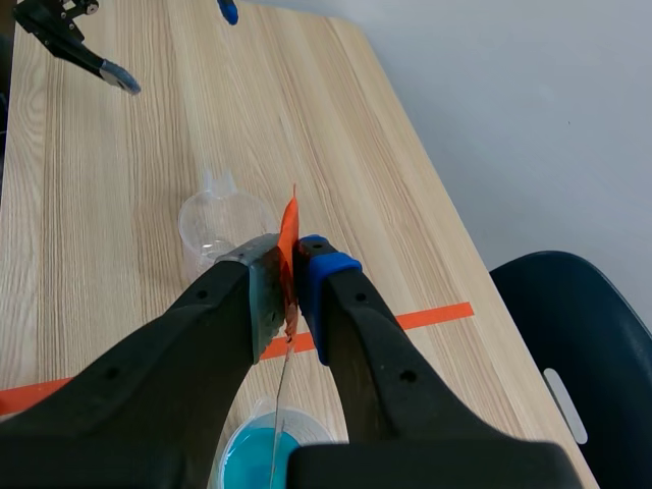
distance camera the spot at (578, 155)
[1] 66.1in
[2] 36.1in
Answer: 2
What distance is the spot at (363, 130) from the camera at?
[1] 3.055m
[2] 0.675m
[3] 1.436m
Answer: 2
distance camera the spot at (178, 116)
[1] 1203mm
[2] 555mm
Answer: 2
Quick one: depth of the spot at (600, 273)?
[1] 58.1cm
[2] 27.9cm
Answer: 1
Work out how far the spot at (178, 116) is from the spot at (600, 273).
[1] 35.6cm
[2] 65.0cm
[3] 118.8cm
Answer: 2
